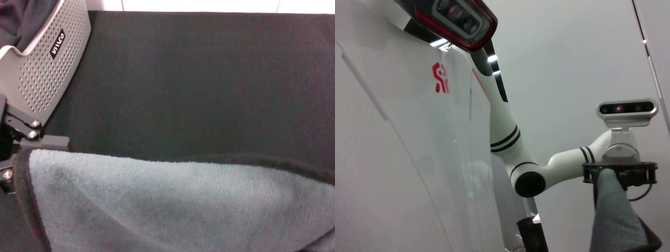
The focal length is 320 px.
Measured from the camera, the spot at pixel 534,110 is 35.6 inches away.
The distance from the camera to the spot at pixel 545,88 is 35.0 inches.
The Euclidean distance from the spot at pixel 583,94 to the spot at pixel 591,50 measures 4.5 inches.
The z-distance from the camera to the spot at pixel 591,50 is 32.7 inches.
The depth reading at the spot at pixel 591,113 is 33.0 inches.
